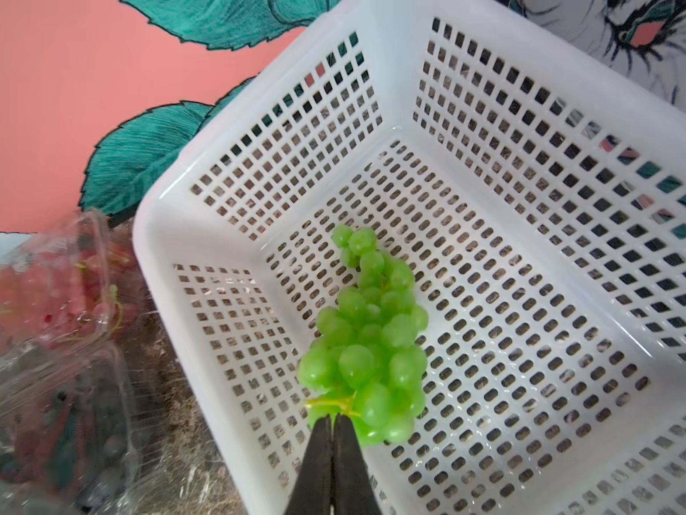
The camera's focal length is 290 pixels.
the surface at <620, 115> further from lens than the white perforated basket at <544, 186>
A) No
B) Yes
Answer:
A
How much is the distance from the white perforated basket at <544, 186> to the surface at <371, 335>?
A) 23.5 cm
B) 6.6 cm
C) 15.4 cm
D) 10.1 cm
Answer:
C
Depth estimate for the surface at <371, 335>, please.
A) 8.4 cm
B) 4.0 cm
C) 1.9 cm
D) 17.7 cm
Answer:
D
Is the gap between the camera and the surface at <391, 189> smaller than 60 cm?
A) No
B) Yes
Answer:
B
